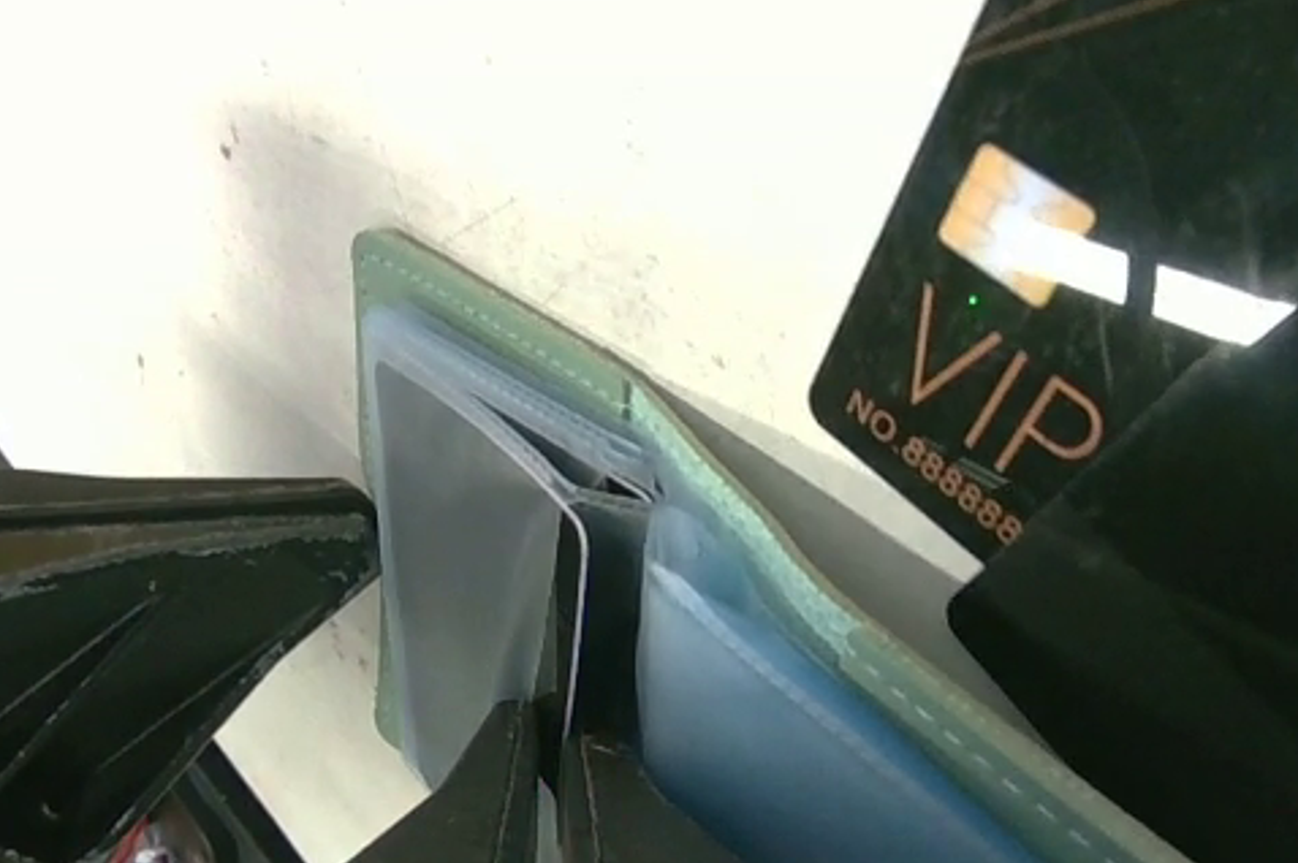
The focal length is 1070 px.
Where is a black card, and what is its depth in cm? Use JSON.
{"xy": [1166, 120], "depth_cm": 7.2}
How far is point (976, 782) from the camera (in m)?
0.090
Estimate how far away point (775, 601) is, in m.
0.108
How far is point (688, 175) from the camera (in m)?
0.107
